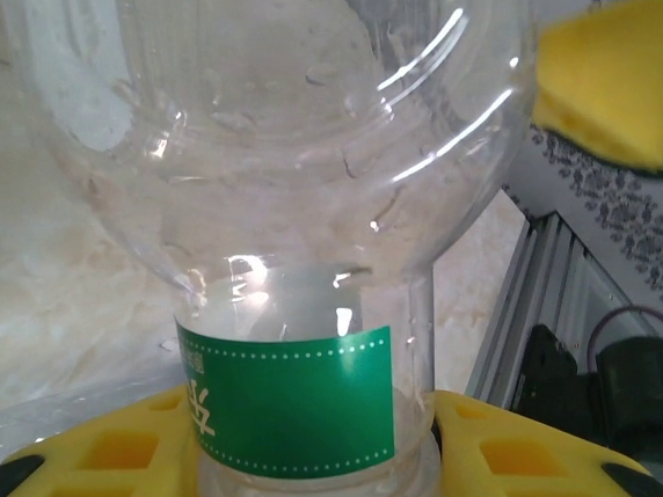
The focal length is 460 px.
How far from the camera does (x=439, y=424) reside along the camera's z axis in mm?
76

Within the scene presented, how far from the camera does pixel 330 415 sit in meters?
0.056

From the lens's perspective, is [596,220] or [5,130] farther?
[596,220]

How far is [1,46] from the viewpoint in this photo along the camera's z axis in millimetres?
262

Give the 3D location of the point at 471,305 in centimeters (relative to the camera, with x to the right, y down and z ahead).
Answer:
(13.9, 5.7, 45.8)

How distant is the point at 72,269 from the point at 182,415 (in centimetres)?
21.7

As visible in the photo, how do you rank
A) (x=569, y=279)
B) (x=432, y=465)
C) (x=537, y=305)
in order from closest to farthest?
(x=432, y=465), (x=537, y=305), (x=569, y=279)

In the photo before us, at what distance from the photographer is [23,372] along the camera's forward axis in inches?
8.77

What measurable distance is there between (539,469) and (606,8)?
0.424 ft

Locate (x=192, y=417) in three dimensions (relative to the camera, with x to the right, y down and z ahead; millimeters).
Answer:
(-21, 26, 68)

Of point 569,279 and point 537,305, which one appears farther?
point 569,279

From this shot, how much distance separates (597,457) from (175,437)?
0.063 m

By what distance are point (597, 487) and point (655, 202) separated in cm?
65.1

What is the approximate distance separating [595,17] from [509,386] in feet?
1.274

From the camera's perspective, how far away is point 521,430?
0.073 meters

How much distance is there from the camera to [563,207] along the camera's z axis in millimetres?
645

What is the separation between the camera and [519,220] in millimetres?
584

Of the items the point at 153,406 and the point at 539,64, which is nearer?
the point at 153,406

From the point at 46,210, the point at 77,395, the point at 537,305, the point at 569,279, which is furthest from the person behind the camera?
the point at 569,279

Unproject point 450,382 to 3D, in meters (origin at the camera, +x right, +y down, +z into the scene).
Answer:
(0.103, 0.117, 0.399)

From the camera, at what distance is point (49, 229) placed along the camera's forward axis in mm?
255

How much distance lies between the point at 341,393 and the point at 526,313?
0.513m

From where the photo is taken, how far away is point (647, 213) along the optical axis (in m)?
0.597
